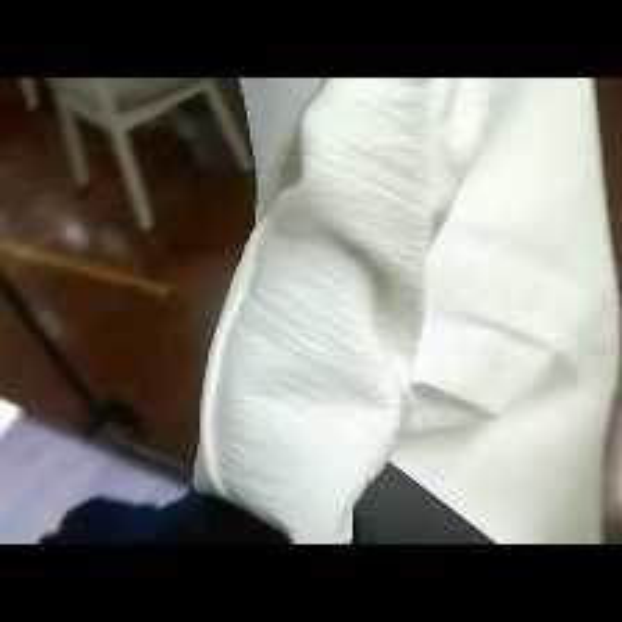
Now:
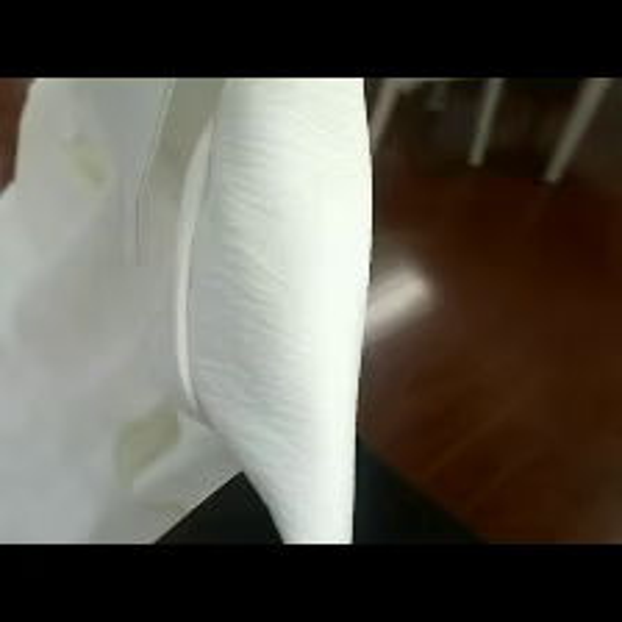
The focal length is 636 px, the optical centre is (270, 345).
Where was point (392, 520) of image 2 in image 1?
on the gripper
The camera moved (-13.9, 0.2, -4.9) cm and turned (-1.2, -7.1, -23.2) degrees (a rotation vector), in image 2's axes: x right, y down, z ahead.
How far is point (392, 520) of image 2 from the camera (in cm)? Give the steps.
Same point in image 1: it moves with the camera, so can't triangulate
Depth ≈ 11.4 cm
